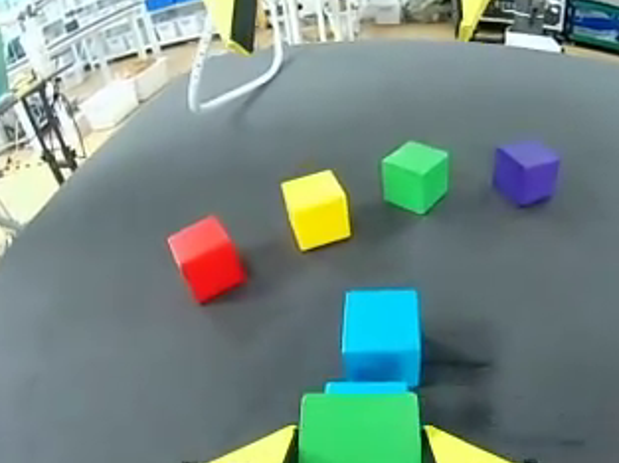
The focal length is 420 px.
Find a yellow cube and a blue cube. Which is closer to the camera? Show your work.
Yellow cube: pixel (315, 200), depth: about 22.3 cm
Blue cube: pixel (382, 335), depth: about 16.0 cm
Compare the depths: 16.0 < 22.3
Answer: blue cube
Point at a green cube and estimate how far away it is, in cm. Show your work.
Location: (416, 171)
Endpoints: (382, 179), (447, 179)
Size in the image = 447 - 382 = 65 px
Physical size: about 4.0 cm
Distance from the camera = focal length * physical size / size in the image = 420 * 4.0 / 65 = 25.8 cm
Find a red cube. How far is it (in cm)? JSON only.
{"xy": [206, 256], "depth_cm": 20.0}
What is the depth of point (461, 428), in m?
0.161
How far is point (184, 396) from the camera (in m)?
0.177
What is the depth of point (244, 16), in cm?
14.3
